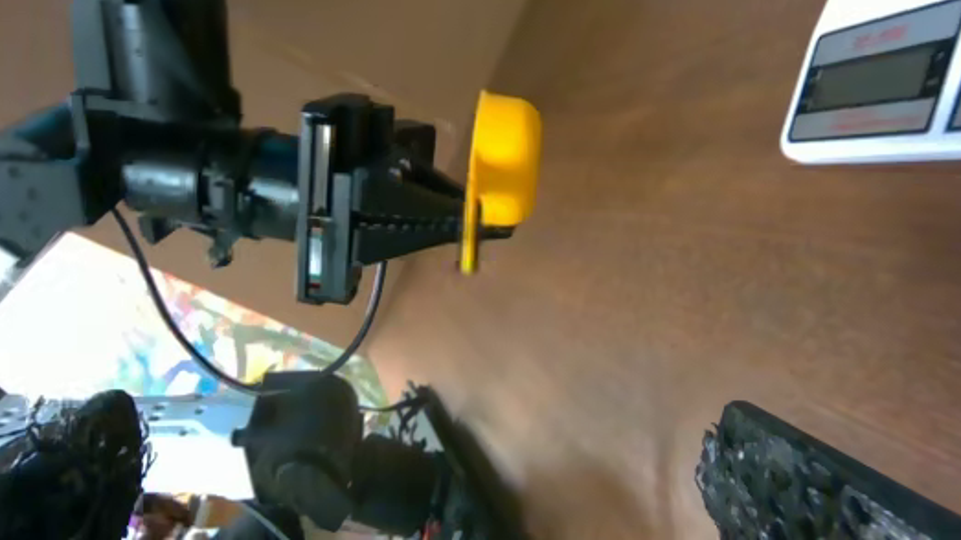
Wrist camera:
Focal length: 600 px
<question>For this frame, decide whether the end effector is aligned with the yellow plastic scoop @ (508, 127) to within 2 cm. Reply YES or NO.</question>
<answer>NO</answer>
